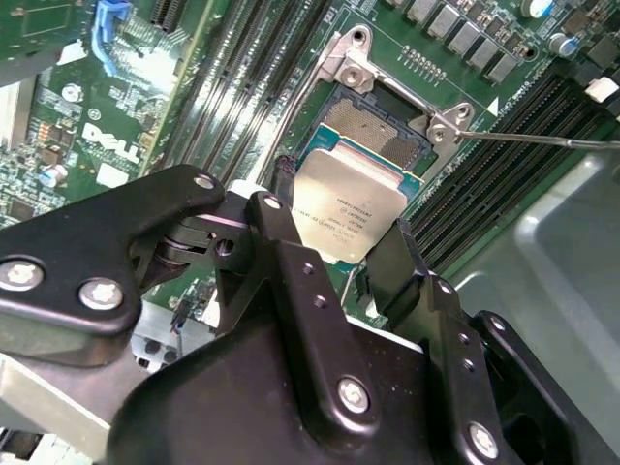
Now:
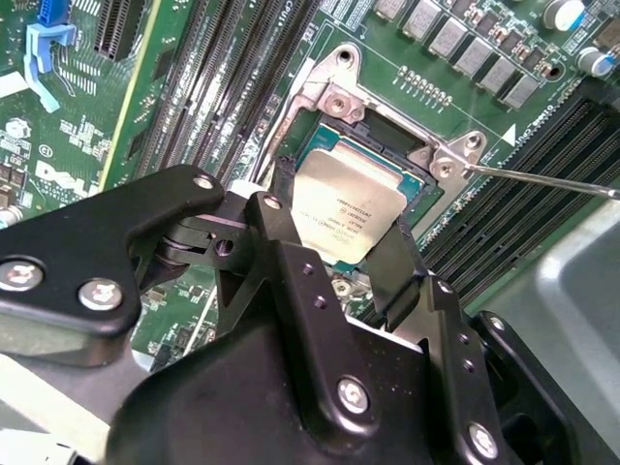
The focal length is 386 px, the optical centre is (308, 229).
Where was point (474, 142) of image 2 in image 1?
[463, 113]
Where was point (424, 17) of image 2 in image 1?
[425, 4]
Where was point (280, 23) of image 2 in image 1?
[306, 6]
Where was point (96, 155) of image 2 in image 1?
[139, 118]
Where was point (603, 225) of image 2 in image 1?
[571, 187]
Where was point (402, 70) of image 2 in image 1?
[405, 48]
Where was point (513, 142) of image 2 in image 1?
[496, 113]
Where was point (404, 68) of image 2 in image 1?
[407, 47]
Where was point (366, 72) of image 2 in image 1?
[376, 49]
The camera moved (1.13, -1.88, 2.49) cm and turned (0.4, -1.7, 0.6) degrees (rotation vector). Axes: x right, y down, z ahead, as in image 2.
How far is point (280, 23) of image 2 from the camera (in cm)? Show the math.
In image 1: (306, 6)
Lens distortion: small
Without the rotation = (306, 6) rotated by (-0.4, 1.7, -0.6) degrees = (315, 10)
Disparity in x = 315 - 280 = 35 px
Pixels from centre = 315 - 308 = 7 px
Depth = (focal length · move right - pixels from centre · move ahead) / disparity = (386 · 1.13 - 7 · 2.49) / 35 = (436.18 - 17.43) / 35 = 418.75 / 35 = 12.0 cm
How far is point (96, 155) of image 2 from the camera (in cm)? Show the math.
In image 1: (139, 118)
Lens distortion: small
Without the rotation = (139, 118) rotated by (-0.4, 1.7, -0.6) degrees = (152, 124)
Disparity in x = 152 - 96 = 56 px
Pixels from centre = 152 - 308 = -156 px
Depth = (focal length · move right - pixels from centre · move ahead) / disparity = (386 · 1.13 - (-156) · 2.49) / 56 = (436.18 - (-388.44)) / 56 = 824.62 / 56 = 14.7 cm
